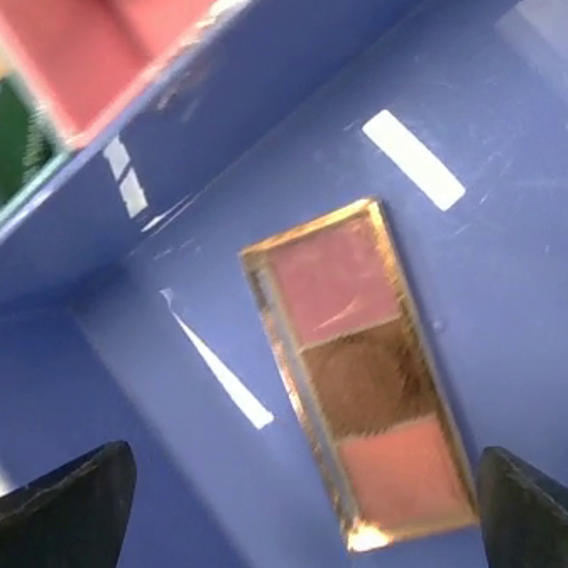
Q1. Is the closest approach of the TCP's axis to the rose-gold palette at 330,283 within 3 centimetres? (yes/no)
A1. Yes.

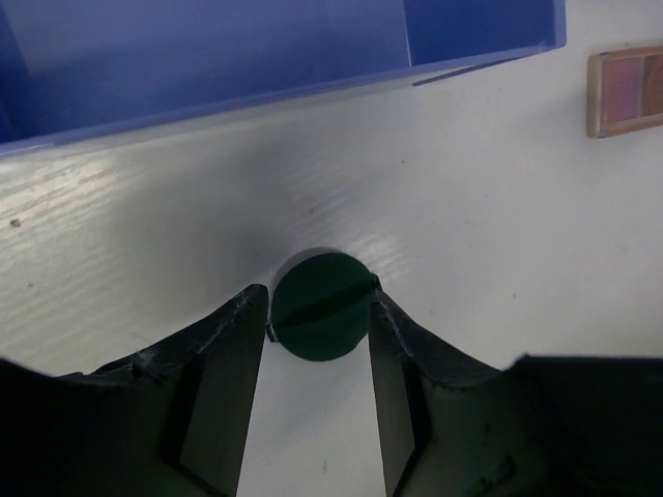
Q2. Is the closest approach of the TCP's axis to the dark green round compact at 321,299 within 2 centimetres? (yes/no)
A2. No.

